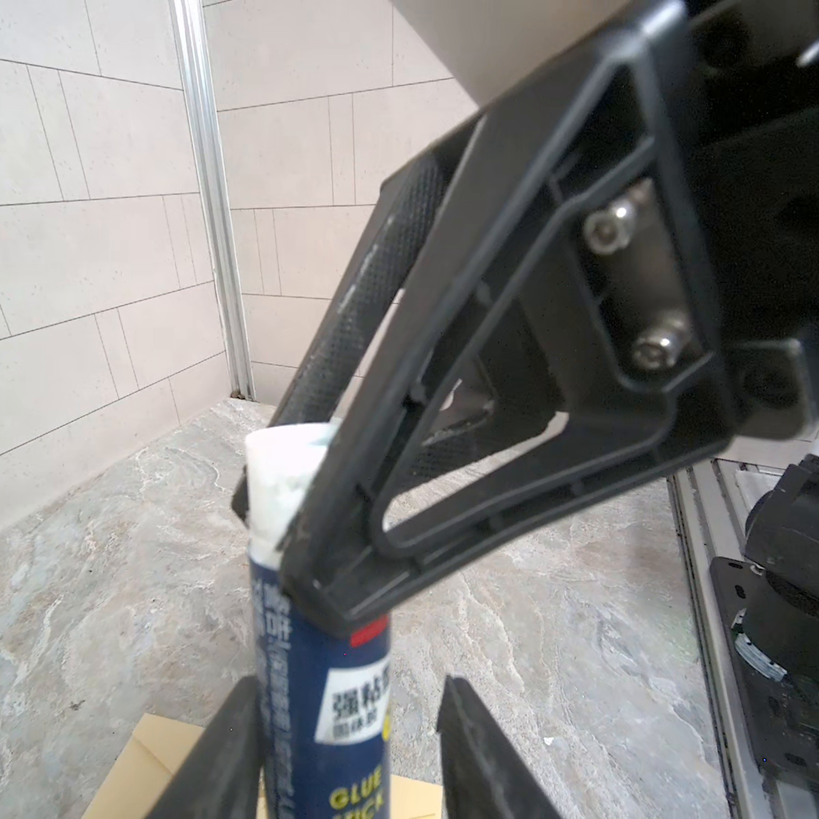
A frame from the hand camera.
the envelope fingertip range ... 308 mm
